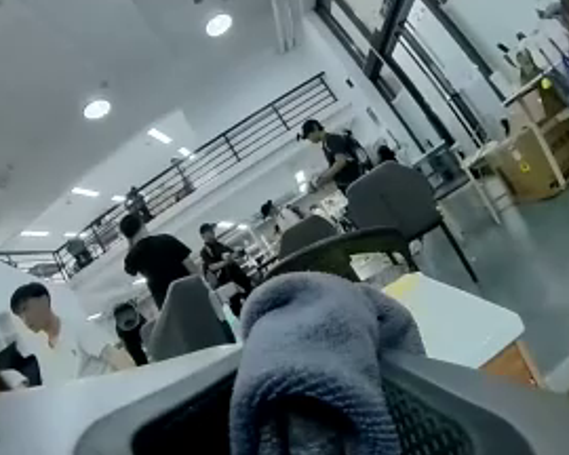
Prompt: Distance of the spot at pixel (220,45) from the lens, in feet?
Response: 19.2

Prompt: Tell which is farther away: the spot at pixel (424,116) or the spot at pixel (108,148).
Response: spot at pixel (108,148)

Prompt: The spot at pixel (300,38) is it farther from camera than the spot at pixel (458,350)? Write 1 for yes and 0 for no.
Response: 1

